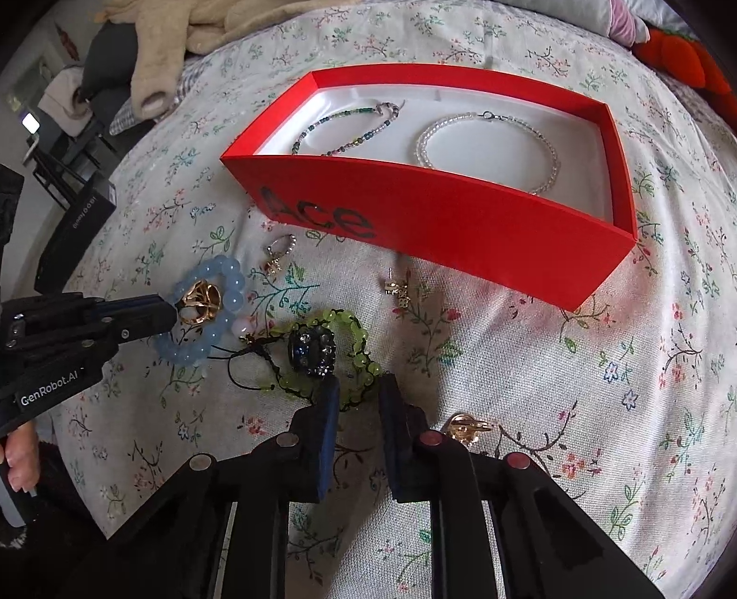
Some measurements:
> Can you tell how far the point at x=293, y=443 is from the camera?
7.4 cm.
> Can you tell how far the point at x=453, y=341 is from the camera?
10.8 cm.
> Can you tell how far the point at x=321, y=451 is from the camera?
7.2 cm.
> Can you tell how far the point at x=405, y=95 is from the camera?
13.6 cm.
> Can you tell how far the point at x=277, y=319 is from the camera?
14.0 cm.
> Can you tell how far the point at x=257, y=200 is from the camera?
15.3 cm.
